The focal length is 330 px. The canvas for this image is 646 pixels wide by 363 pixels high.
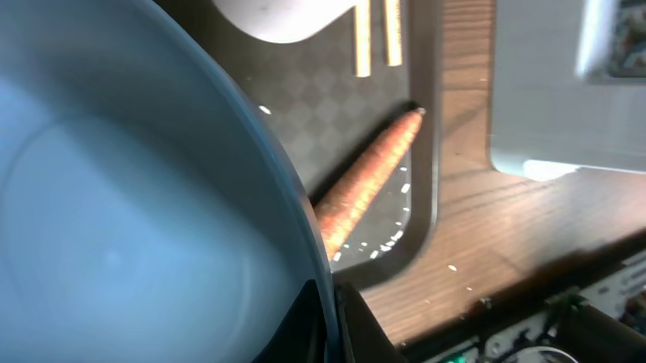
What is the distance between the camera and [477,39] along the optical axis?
22.2 centimetres

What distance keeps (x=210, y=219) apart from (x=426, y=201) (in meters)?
0.154

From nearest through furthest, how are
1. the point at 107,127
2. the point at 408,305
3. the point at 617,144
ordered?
the point at 107,127
the point at 617,144
the point at 408,305

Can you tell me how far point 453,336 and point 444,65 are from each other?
0.233 m

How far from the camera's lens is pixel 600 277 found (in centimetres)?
33.0

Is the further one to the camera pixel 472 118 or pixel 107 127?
pixel 472 118

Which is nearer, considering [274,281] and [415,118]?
[274,281]

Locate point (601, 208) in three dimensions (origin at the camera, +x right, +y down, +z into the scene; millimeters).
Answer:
(290, 27, 341)

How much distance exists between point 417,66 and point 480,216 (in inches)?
5.69

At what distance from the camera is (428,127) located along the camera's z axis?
0.210m

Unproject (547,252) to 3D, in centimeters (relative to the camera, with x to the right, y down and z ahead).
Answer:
(22.4, 7.1, 32.8)

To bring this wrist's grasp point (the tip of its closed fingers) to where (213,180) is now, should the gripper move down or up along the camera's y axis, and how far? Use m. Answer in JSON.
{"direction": "up", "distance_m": 0.034}

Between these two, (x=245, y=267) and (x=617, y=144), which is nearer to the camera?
(x=245, y=267)

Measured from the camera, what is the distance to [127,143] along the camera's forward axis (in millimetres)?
124

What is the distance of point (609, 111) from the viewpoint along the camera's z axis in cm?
17.5

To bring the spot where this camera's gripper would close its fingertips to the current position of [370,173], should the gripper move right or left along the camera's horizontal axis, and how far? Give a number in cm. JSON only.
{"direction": "right", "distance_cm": 2.8}

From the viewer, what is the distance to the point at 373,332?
66mm

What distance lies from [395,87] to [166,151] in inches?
5.52

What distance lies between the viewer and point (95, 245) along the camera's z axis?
135 mm

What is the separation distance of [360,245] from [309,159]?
0.246 feet

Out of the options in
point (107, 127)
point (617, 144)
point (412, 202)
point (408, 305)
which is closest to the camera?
point (107, 127)

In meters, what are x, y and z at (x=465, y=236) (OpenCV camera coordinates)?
(0.118, 0.045, 0.275)

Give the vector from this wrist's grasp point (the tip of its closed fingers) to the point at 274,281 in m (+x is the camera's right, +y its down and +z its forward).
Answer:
(-0.019, 0.004, 0.029)

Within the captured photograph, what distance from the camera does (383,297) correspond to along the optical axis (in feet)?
0.849

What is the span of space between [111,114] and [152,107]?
2.0cm

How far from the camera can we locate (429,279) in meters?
0.273

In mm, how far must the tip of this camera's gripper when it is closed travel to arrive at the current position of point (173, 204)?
72
